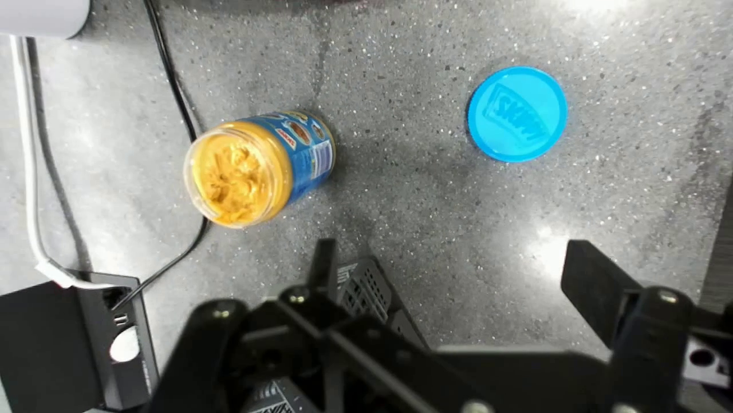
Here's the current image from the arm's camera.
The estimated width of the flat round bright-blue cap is 0.073 metres.
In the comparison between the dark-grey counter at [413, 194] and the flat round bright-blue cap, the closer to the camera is the flat round bright-blue cap.
